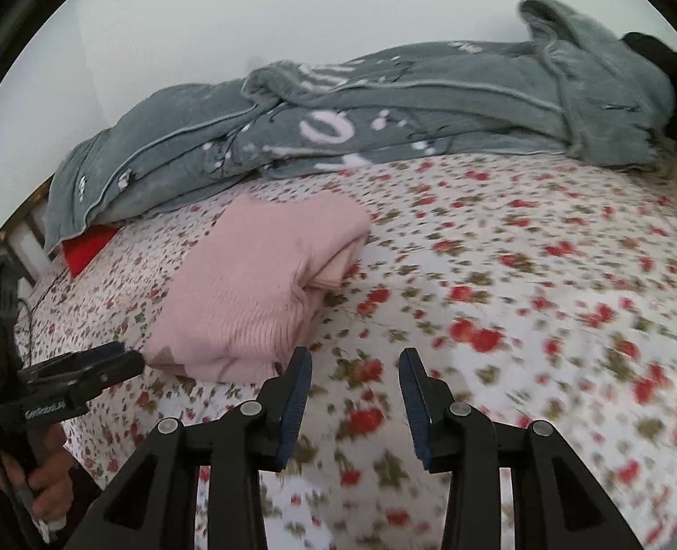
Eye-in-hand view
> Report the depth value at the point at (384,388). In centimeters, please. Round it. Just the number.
18
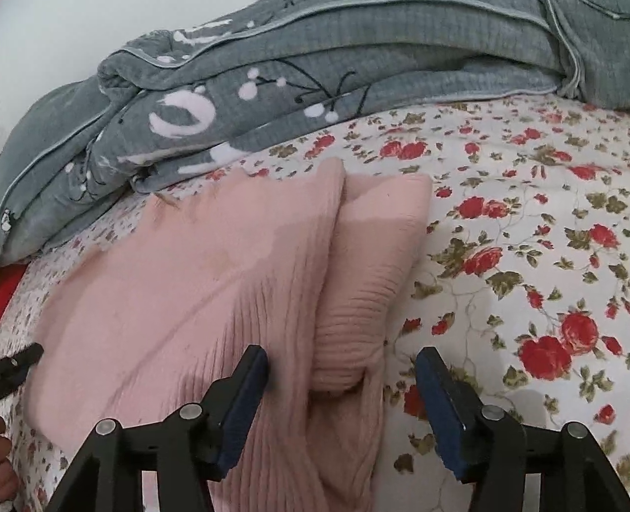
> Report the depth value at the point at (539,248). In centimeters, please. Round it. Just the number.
13
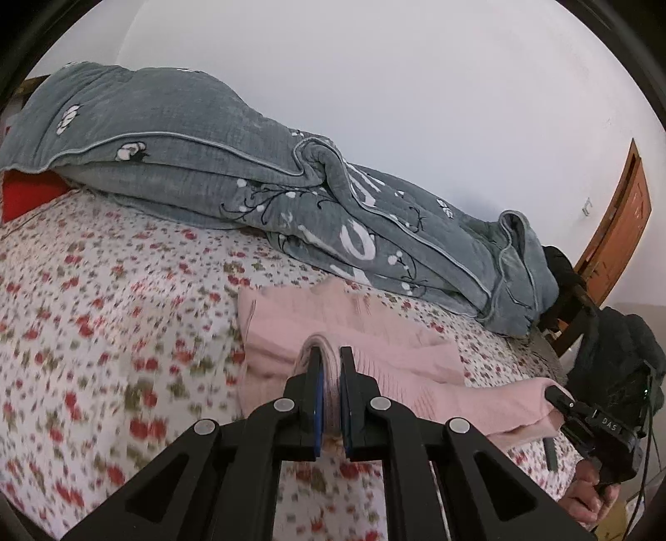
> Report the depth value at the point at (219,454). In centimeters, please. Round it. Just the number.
6
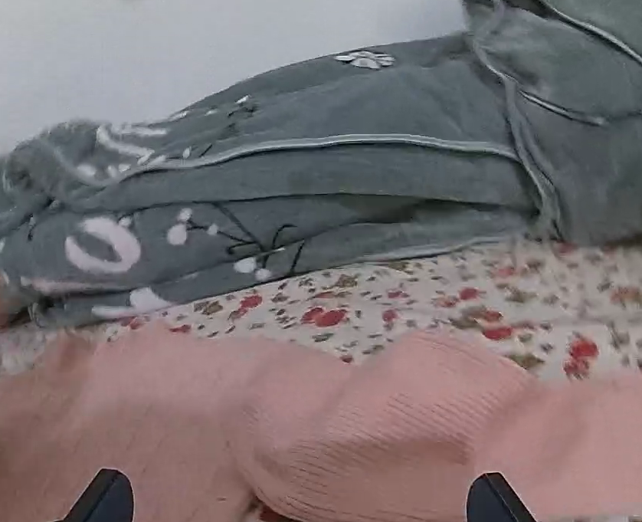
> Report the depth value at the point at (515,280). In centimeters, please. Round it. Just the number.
38
